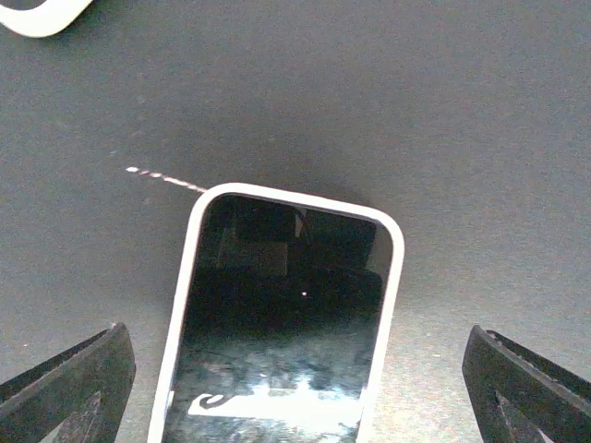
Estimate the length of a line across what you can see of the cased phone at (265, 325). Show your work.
Physical size ≈ 7.8 cm
Opposite edges: (173, 308), (386, 348)
Apparent size = √((386 - 173)² + (348 - 308)²) = 217 px
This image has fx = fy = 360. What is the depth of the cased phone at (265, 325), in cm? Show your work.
Depth = focal length · physical size / apparent size = 360 · 7.8 / 217 = 12.9 cm
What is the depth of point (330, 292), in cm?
12.9
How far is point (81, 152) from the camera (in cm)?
12.9
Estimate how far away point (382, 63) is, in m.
0.140
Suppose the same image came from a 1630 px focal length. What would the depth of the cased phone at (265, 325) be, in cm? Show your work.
Depth = focal length · physical size / apparent size = 1630 · 7.8 / 217 = 58.6 cm
